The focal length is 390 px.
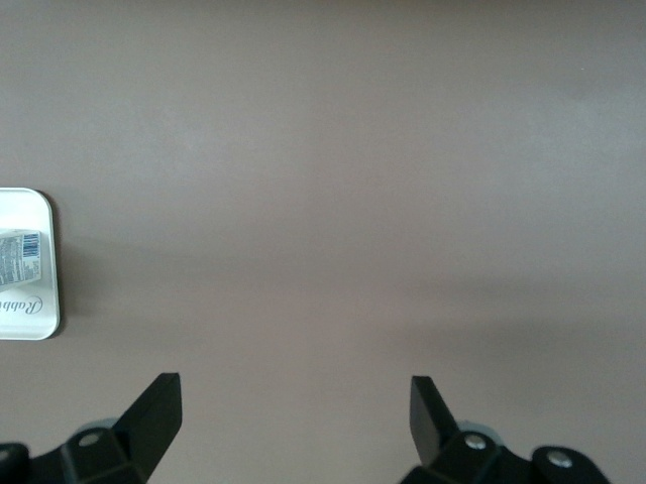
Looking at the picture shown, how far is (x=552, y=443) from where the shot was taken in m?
0.56

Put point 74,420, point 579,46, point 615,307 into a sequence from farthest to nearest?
point 74,420 → point 615,307 → point 579,46

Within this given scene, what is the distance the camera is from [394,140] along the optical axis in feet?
1.70

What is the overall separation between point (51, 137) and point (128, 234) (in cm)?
16.7

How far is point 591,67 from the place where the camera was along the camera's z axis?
496mm

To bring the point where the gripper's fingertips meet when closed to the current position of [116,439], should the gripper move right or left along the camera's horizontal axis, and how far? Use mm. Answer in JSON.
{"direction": "left", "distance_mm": 49}

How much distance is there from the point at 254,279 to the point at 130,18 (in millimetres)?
384

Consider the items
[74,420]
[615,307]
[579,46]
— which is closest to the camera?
[579,46]

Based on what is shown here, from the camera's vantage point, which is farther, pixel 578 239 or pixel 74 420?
pixel 74 420

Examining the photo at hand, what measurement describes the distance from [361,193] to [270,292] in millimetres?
189

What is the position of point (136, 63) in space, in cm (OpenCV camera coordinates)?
(-25.2, -24.1, 51.7)

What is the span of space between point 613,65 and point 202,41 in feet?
1.74

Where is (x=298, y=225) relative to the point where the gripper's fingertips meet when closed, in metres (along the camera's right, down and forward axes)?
(-0.027, -0.085, 0.373)

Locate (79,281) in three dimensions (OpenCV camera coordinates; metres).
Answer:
(-0.356, 0.055, 0.560)

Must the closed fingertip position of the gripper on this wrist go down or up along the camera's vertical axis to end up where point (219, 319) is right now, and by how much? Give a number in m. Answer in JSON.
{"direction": "down", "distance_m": 0.049}

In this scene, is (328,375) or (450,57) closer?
(450,57)

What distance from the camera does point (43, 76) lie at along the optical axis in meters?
0.52

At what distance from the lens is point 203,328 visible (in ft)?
1.84

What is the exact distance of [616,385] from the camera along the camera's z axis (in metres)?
0.55

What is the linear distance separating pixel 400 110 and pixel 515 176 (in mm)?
177

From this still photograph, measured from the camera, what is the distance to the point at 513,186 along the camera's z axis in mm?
519

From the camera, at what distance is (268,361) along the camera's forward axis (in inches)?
22.20

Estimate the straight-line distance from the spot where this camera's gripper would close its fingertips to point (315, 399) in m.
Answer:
0.44

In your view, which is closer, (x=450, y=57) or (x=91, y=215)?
(x=450, y=57)

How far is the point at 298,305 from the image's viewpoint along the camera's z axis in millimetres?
551

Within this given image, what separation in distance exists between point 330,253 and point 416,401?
15.94 inches

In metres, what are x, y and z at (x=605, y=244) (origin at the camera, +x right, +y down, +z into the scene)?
(0.379, 0.001, 0.524)
